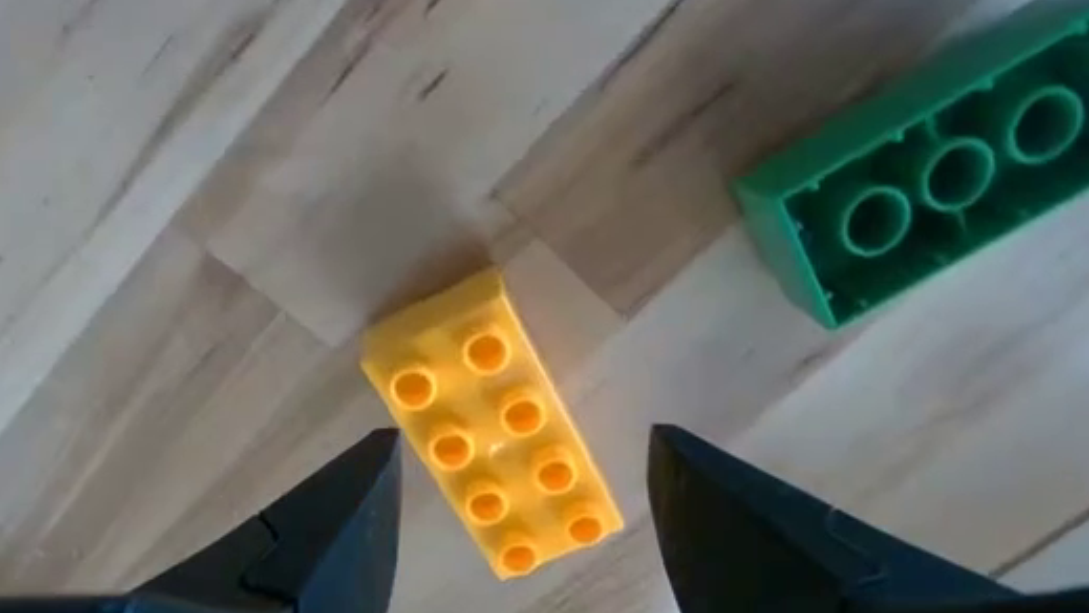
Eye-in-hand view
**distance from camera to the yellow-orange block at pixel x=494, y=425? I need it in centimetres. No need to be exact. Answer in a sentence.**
From where the picture was taken, the yellow-orange block at pixel x=494, y=425 is about 14 cm away.

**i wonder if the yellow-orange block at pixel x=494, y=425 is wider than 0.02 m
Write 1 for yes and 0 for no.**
1

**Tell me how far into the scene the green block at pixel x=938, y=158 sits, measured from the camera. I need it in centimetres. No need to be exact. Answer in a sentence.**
The distance between the lens and the green block at pixel x=938, y=158 is 13 cm.

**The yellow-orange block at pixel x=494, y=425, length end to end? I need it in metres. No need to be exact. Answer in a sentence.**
Taking its longest dimension, the yellow-orange block at pixel x=494, y=425 measures about 0.07 m.

